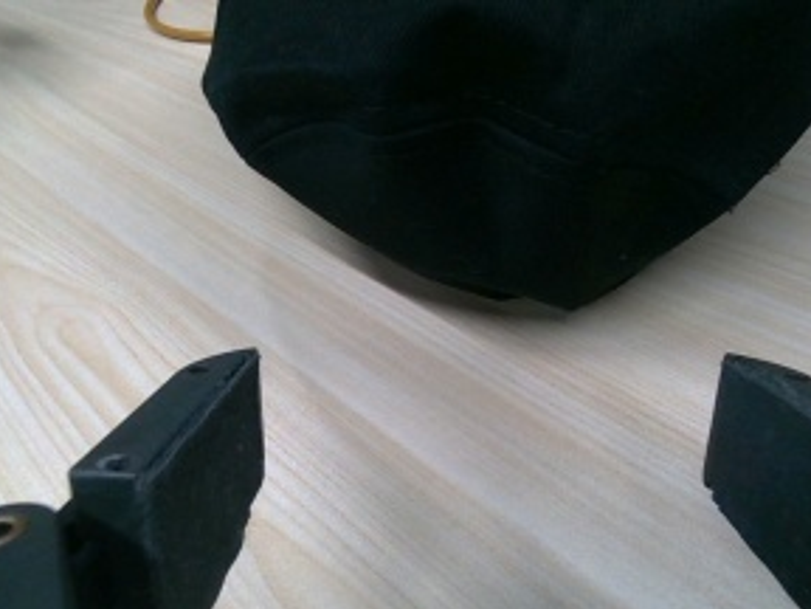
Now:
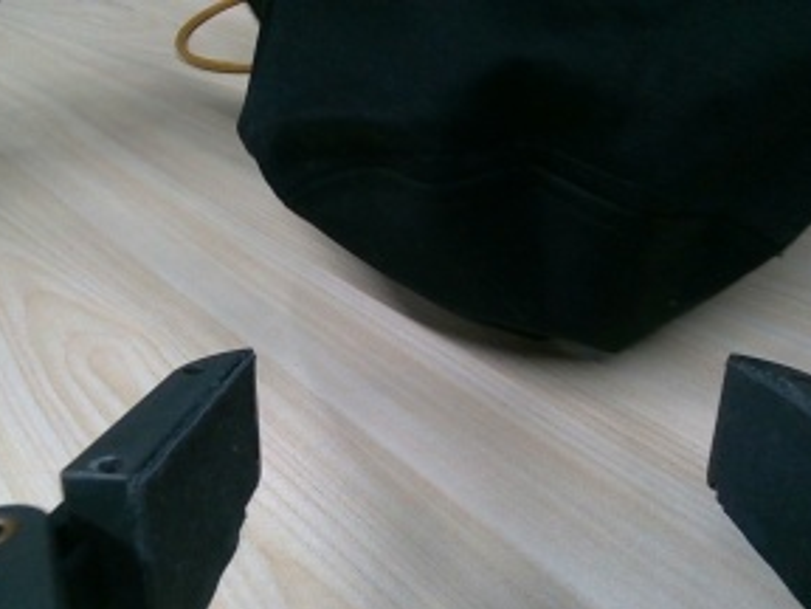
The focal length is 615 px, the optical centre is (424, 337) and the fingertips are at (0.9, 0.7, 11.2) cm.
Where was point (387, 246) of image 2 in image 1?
[343, 201]
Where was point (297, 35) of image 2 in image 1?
out of view
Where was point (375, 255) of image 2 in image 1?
[332, 210]
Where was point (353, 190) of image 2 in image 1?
[308, 145]
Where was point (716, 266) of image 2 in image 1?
[668, 222]
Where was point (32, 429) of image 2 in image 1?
[2, 401]
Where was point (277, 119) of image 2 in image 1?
[234, 75]
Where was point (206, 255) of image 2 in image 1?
[177, 225]
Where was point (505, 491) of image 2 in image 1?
[472, 450]
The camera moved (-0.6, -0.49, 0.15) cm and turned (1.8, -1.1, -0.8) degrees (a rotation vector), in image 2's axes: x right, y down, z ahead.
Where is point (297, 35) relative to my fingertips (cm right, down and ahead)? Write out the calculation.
Match in image 1: out of view, so can't triangulate
Estimated depth ≈ 14.1 cm
Right of the camera = (x − centre x) × depth ÷ focal length = (297 − 424) × 14.1 ÷ 615 = -2.9 cm
Down from the camera = (y − centre y) × depth ÷ focal length = (35 − 337) × 14.1 ÷ 615 = -6.9 cm
From the fingertips = (right, down, depth) − fingertips = (-2.9, -6.9, 14.1) − (0.9, 0.7, 11.2) = (-3.8, -7.6, 2.9) cm
Between the fingers? no
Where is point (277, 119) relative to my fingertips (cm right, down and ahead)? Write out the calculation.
Match in image 1: (234, 75)
Lens distortion: small
Without the rotation = (234, 75) rotated by (-1.8, 1.1, 0.8) degrees = (253, 96)
Parallax in x = 253 − 277 = -24 px
Pixels from centre = 253 − 424 = -171 px
Depth = (focal length × move right − pixels from centre × move ahead) ÷ parallax = (615 × (-0.6) − (-171) × 0.15) ÷ (-24) = (-369 − (-25.65)) ÷ (-24) = -343.35 ÷ (-24) = 14.3 cm
Right of the camera = (x − centre x) × depth ÷ focal length = (277 − 424) × 14.3 ÷ 615 = -3.4 cm
Down from the camera = (y − centre y) × depth ÷ focal length = (119 − 337) × 14.3 ÷ 615 = -5.1 cm
From the fingertips = (right, down, depth) − fingertips = (-3.4, -5.1, 14.3) − (0.9, 0.7, 11.2) = (-4.3, -5.8, 3.1) cm
Between the fingers? no
